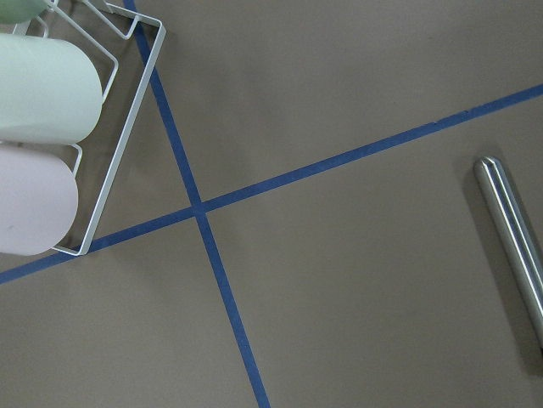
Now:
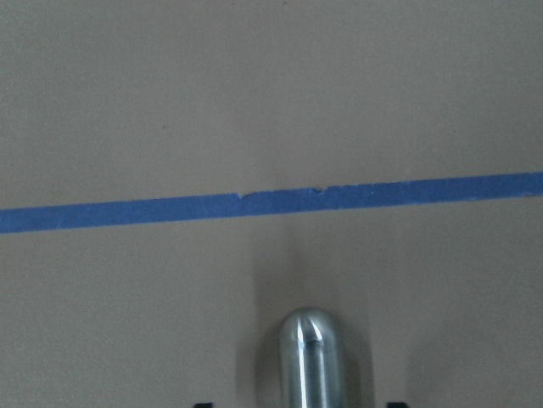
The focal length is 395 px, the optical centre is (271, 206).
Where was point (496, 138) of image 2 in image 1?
[534, 70]
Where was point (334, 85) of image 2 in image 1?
[459, 66]
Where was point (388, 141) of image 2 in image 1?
[489, 83]
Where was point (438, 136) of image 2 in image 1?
[509, 75]
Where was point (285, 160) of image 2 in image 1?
[448, 102]
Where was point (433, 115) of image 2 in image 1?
[504, 67]
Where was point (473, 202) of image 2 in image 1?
[533, 99]
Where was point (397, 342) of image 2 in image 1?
[520, 167]
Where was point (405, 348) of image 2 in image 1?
[524, 169]
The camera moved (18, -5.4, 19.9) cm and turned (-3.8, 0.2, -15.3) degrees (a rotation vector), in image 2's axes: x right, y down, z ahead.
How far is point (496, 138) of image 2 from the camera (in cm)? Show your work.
In image 1: (534, 70)
Lens distortion: small
Without the rotation = (534, 70) rotated by (3.8, -0.2, 15.3) degrees = (568, 117)
Parallax in x = 568 - 496 = 72 px
Pixels from centre = 568 - 271 = 297 px
Depth = (focal length × move right - pixels from centre × move ahead) / parallax = (395 × 18 - 297 × 19.9) / 72 = (7110 - 5910.3) / 72 = 1199.7 / 72 = 16.7 cm
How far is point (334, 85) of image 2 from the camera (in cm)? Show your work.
In image 1: (459, 66)
Lens distortion: small
Without the rotation = (459, 66) rotated by (3.8, -0.2, 15.3) degrees = (496, 93)
Parallax in x = 496 - 334 = 162 px
Pixels from centre = 496 - 271 = 225 px
Depth = (focal length × move right - pixels from centre × move ahead) / parallax = (395 × 18 - 225 × 19.9) / 162 = (7110 - 4477.5) / 162 = 2632.5 / 162 = 16.2 cm
